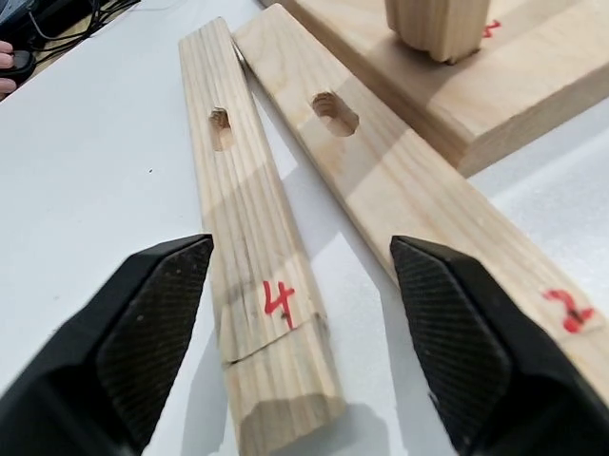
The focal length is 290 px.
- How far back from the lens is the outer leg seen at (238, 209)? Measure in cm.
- about 13.3 cm
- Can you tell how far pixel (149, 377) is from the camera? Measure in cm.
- about 6.5 cm
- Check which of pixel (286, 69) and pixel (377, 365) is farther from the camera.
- pixel (286, 69)
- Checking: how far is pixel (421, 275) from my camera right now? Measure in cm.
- about 7.7 cm
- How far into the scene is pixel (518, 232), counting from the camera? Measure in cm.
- about 9.3 cm
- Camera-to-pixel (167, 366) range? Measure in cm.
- about 7.3 cm
